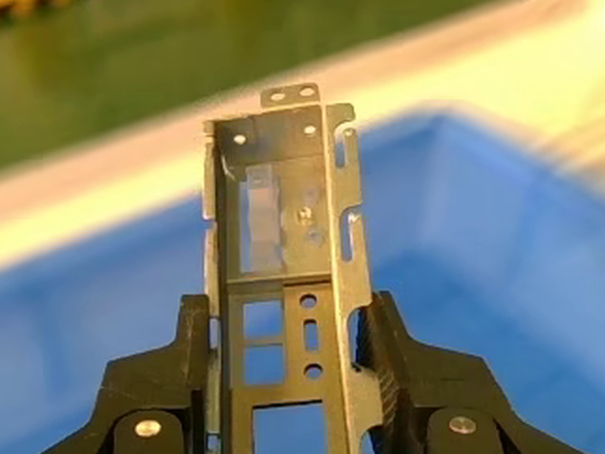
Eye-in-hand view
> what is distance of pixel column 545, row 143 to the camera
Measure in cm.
50.5
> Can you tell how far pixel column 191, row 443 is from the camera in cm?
12.1
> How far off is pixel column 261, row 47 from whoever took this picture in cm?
367.5
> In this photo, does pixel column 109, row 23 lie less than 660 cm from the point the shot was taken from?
yep
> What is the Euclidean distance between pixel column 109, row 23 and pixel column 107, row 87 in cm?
63.4
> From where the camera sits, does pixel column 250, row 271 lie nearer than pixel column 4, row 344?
yep
